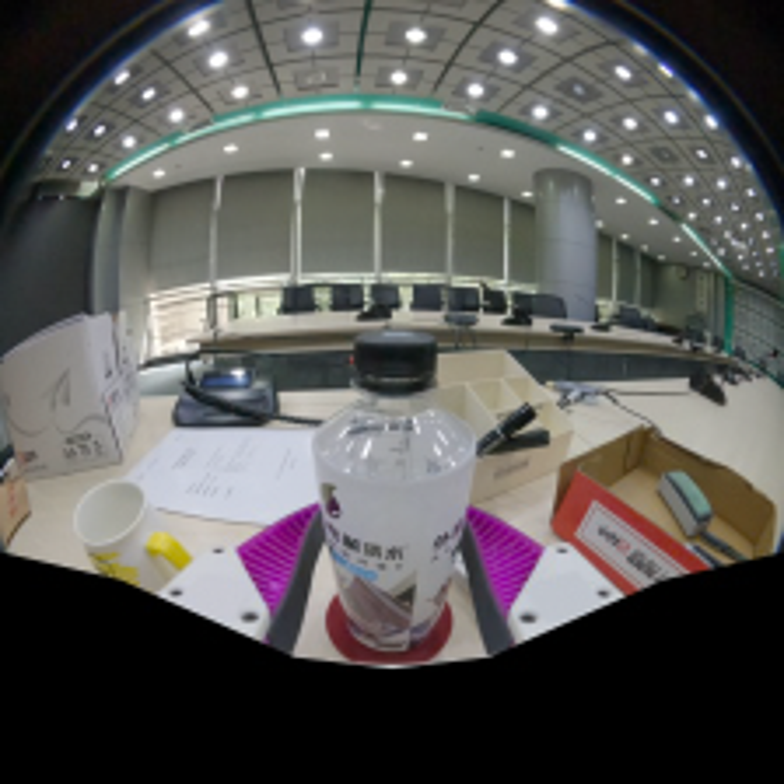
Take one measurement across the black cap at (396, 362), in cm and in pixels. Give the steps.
Real size ≈ 2.7 cm
Edges: (355, 362), (435, 362)
Size in pixels = 435 − 355 = 80 px
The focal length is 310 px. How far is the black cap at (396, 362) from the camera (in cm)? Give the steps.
Depth = focal length × real size ÷ size in pixels = 310 × 2.7 ÷ 80 = 10.5 cm
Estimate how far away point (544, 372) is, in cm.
193.3
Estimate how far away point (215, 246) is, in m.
3.892
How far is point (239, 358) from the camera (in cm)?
158.8
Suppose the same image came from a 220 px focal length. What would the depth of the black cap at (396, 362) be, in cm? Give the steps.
Depth = focal length × real size ÷ size in pixels = 220 × 2.7 ÷ 80 = 7.4 cm
